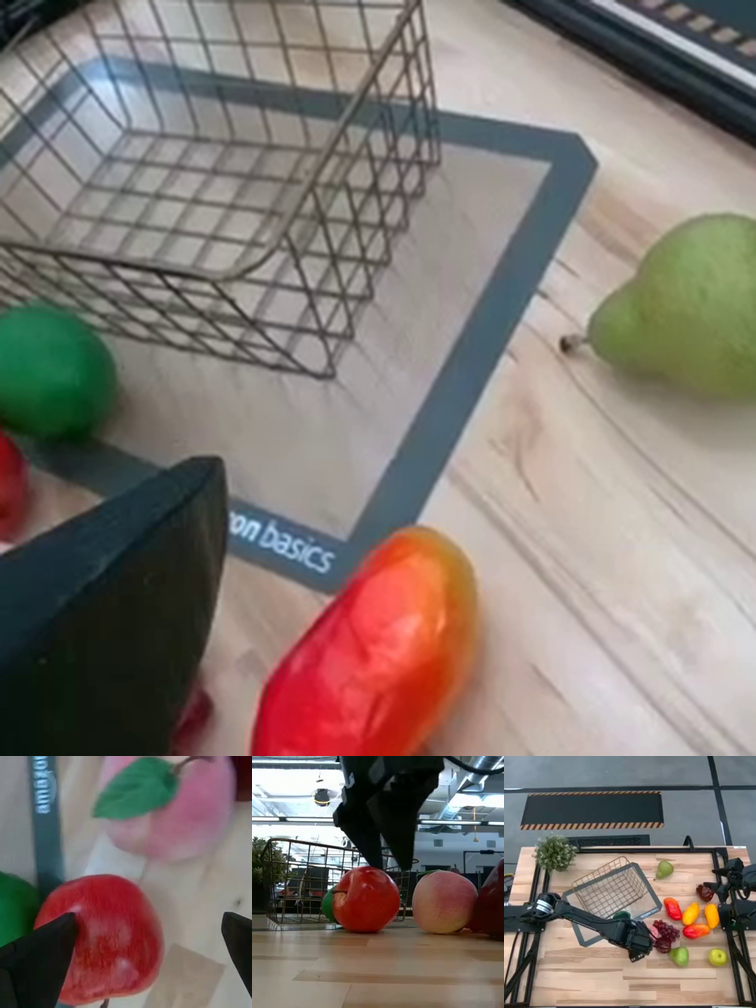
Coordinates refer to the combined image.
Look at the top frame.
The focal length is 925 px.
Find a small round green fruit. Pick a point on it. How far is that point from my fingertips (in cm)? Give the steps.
Where the fingertips would meet: at (536, 498), depth ≈ 10.9 cm
Small round green fruit: at (41, 370), depth ≈ 43.4 cm
Forward = object depth - fingertip depth = 43.4 - 10.9 = 32.5 cm
Right of the fingertips ≈ -20.3 cm
Down from the fingertips ≈ -0.5 cm
Distance = √(forward² + right² + down²) = √(32.5² + (-20.3)² + (-0.5)²) = 38.3 cm
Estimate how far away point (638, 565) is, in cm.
38.1
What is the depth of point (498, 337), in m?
0.46
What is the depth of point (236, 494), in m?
0.44
